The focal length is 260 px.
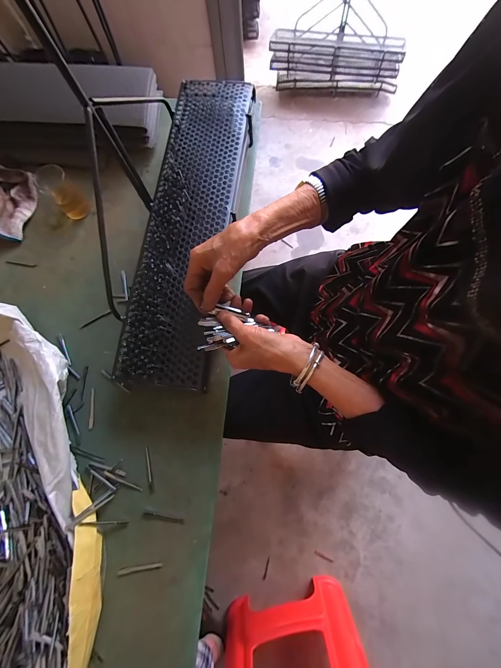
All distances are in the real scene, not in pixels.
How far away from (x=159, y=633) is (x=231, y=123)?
2.727 ft

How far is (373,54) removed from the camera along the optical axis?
1.193m

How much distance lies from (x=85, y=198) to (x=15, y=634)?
72.7 cm

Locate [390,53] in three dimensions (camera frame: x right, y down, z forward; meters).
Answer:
(0.632, -1.270, 1.156)

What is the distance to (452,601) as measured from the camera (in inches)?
32.58

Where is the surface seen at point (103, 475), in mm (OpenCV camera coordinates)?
(-237, 227, 411)

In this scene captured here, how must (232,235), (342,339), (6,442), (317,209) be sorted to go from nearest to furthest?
(232,235) < (317,209) < (342,339) < (6,442)

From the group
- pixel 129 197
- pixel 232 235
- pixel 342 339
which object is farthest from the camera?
pixel 129 197

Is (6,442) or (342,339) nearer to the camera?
(342,339)

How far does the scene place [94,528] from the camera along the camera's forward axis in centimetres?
38.3

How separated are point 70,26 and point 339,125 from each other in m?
1.200

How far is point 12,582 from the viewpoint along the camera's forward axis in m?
0.374

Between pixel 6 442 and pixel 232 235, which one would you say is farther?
pixel 6 442

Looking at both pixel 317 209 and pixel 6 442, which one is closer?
pixel 317 209

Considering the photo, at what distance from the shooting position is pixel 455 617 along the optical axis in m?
0.828

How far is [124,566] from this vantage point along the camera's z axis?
0.382 m

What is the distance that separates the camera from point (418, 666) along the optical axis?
83.3 centimetres

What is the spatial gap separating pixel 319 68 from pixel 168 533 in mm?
1924

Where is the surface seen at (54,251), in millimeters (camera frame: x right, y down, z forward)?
(-398, -168, 518)

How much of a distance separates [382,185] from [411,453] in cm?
35.3

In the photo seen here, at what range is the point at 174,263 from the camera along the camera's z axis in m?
0.416

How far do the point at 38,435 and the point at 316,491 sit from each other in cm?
89.8

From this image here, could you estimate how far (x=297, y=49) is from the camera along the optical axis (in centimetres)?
124.7
